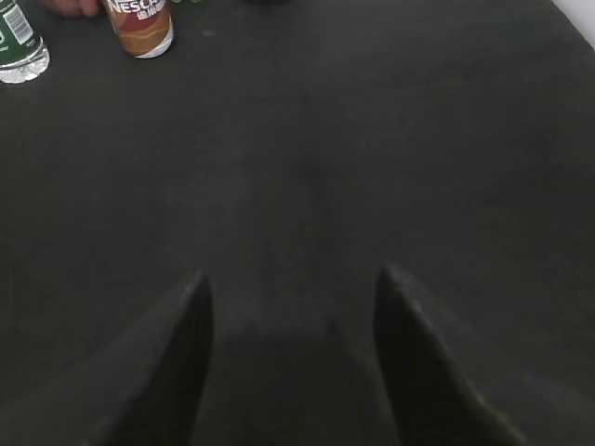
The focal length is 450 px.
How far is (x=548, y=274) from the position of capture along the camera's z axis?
27.4 cm

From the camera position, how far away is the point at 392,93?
380 millimetres

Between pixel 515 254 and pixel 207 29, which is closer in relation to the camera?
pixel 515 254

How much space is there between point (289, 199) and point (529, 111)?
0.199 m

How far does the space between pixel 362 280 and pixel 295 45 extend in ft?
0.816

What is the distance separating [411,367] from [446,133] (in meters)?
0.286

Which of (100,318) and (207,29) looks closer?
(100,318)

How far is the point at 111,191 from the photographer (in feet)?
1.128

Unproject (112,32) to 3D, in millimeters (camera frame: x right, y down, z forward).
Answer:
(-190, -175, 466)

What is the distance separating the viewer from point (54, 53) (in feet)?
1.486

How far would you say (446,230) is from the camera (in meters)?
0.298

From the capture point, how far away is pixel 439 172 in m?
0.327

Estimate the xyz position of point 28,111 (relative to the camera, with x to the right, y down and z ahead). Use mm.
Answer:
(-239, -84, 406)

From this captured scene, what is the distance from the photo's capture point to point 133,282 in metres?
0.296

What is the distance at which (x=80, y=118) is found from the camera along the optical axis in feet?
1.295

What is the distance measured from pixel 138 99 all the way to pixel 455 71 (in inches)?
10.78

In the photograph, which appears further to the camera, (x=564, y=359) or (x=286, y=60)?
(x=286, y=60)

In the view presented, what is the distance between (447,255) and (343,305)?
0.074m

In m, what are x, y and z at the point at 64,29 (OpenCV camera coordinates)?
(-0.242, -0.182, 0.474)

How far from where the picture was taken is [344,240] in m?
0.301

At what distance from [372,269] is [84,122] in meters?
0.276
